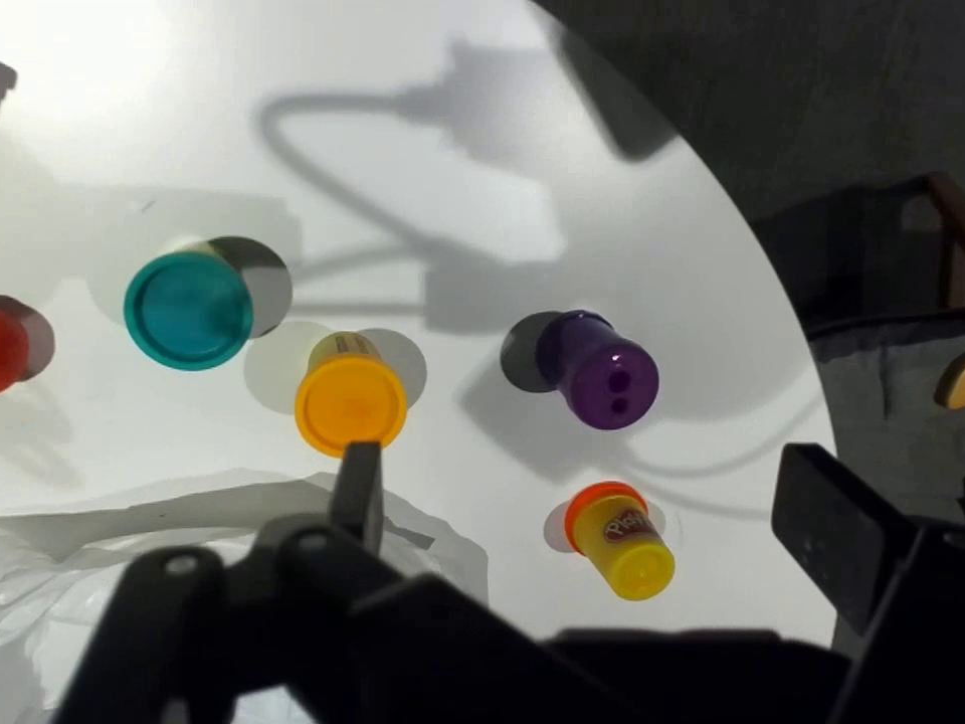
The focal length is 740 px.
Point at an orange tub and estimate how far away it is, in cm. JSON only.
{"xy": [352, 397], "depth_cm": 33.5}
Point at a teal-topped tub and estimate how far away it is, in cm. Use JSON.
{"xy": [188, 309], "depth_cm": 30.7}
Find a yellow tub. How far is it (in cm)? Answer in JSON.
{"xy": [624, 548], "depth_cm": 39.8}
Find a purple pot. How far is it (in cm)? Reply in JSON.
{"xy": [609, 382], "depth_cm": 35.5}
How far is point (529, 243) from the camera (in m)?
0.378
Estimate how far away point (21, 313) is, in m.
0.345
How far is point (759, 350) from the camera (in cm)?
42.8
